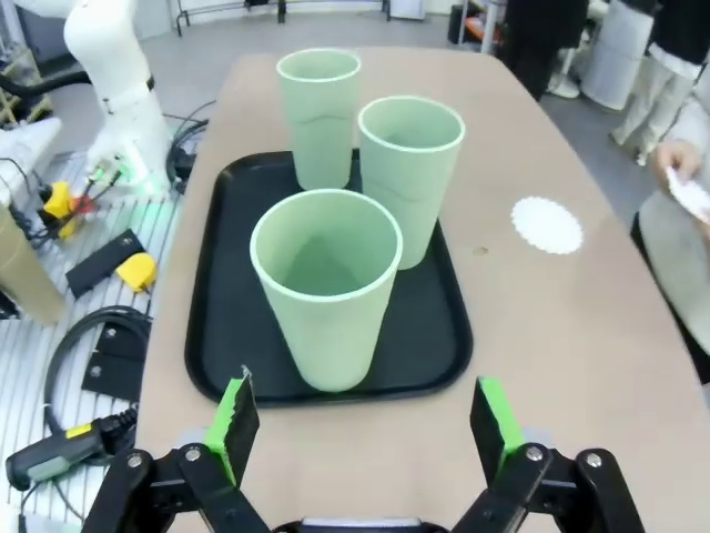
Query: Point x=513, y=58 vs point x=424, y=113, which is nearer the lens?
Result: Point x=424, y=113.
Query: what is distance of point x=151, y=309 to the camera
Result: Approx. 545 mm.
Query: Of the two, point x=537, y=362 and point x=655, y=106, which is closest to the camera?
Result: Point x=537, y=362.
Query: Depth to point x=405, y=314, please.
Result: Approx. 383 mm.
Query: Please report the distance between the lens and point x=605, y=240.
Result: Approx. 458 mm.
